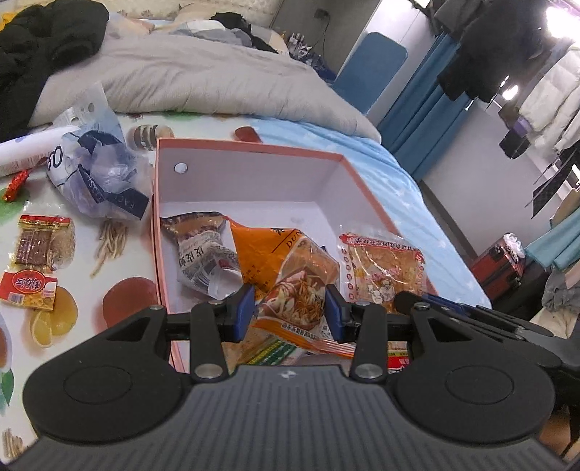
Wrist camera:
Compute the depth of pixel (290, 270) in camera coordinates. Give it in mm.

About 149 millimetres.

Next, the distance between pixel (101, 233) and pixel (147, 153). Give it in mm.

About 193 millimetres.

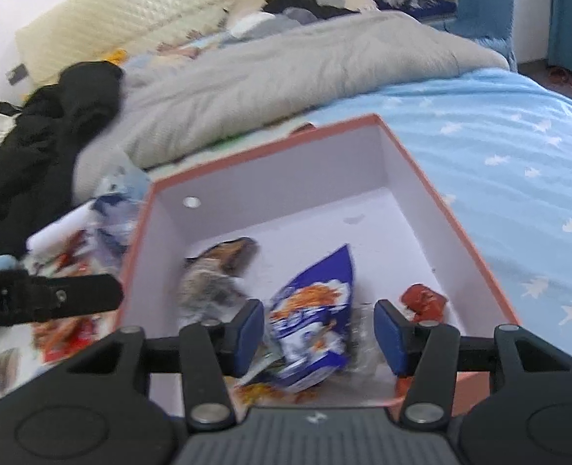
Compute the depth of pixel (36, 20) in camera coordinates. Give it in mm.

About 1379 millimetres.

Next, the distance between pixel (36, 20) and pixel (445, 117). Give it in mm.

About 2058 millimetres.

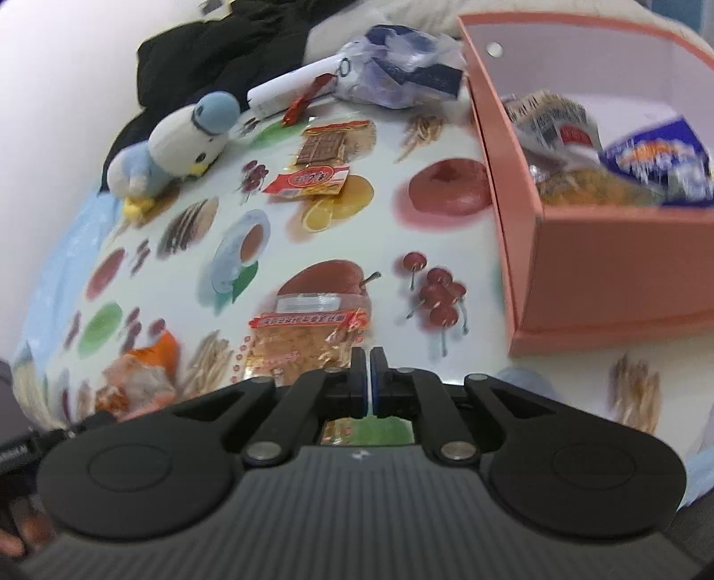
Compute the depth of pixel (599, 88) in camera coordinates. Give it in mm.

About 291 millimetres.

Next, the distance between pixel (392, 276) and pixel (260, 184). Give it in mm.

About 231 millimetres.

